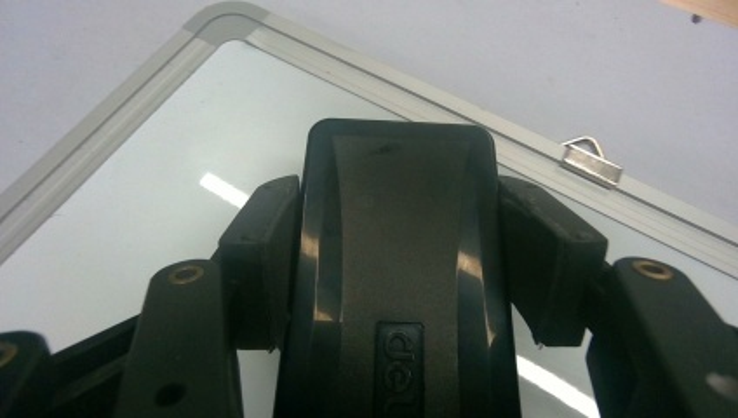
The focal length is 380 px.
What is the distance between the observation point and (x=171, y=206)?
119 millimetres

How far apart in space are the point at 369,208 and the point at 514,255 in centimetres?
3.5

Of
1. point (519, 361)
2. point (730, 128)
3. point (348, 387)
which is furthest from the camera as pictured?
point (730, 128)

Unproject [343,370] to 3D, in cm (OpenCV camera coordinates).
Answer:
(-0.5, 3.1, 7.3)

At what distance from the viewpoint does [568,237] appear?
0.230ft

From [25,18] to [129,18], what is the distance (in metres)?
0.042

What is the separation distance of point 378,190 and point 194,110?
8.2cm

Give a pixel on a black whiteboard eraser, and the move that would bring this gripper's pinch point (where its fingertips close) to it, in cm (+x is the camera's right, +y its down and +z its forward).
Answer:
(401, 262), offset (-0.2, 0.3, -3.0)

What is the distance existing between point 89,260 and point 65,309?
14mm

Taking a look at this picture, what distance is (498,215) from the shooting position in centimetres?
9.1

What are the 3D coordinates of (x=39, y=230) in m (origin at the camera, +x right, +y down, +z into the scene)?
(-0.099, 0.006, 0.113)

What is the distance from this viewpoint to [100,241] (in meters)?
0.114

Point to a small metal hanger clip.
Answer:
[594, 161]

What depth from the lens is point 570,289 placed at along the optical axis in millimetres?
73

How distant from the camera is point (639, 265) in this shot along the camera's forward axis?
70 millimetres

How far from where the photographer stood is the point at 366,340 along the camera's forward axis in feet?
0.245

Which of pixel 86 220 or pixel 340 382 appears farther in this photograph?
pixel 86 220

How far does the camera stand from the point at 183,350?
0.170 feet

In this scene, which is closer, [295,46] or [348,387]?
[348,387]
